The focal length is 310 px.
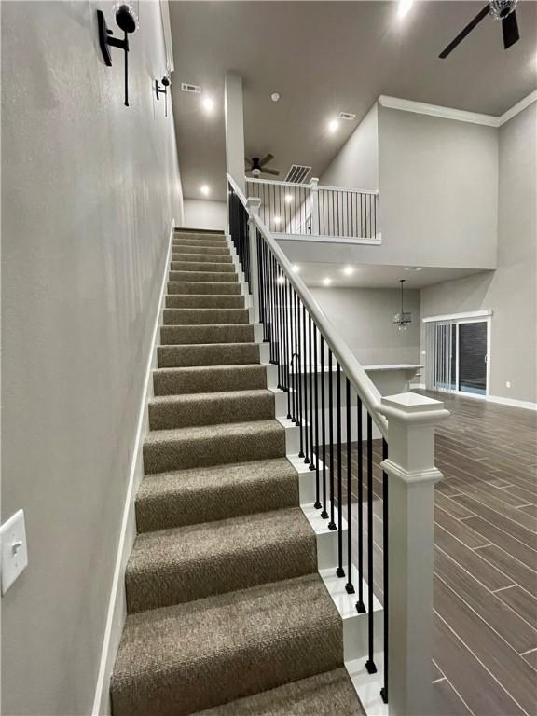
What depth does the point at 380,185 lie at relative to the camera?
6.07 metres

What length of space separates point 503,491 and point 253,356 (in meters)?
2.52

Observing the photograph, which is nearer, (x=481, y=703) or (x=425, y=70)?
(x=481, y=703)

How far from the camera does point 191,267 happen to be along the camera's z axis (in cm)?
381

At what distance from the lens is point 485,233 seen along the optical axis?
6.79 metres

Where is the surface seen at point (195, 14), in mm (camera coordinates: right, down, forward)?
(-1033, -4851, 4422)

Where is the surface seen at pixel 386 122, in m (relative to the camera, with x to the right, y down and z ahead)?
(2.28, -4.56, 6.06)

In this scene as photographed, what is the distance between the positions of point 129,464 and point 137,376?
49 centimetres

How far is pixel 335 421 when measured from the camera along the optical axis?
13.4 feet

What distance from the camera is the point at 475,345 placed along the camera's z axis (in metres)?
7.56

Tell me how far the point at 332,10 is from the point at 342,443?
6.01 metres

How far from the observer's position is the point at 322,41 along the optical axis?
15.8 ft

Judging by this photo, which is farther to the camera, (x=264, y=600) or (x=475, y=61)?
(x=475, y=61)

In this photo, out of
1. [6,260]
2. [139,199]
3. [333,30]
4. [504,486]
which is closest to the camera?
[6,260]

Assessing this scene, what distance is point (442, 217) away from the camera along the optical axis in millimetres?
6516

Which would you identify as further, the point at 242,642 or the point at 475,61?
the point at 475,61

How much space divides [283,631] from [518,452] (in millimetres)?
3895

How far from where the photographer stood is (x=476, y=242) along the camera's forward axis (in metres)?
6.75

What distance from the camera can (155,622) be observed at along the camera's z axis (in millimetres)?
1200

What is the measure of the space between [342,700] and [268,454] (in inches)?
40.4

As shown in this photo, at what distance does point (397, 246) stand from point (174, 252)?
4412 millimetres

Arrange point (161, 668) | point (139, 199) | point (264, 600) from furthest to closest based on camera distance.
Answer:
point (139, 199) → point (264, 600) → point (161, 668)

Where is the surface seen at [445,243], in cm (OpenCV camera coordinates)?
(369, -239, 654)
